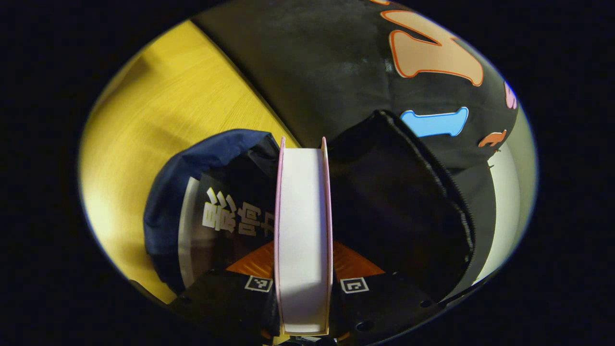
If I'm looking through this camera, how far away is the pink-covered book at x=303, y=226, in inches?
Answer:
Close to 3.9 in.
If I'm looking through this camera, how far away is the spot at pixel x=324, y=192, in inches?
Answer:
Close to 4.4 in.
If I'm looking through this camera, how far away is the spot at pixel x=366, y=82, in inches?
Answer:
Close to 9.5 in.
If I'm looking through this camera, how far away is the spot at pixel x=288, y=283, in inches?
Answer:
Close to 3.1 in.
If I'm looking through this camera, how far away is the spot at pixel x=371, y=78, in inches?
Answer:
Close to 9.1 in.
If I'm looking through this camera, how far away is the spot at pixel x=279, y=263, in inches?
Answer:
Close to 3.4 in.
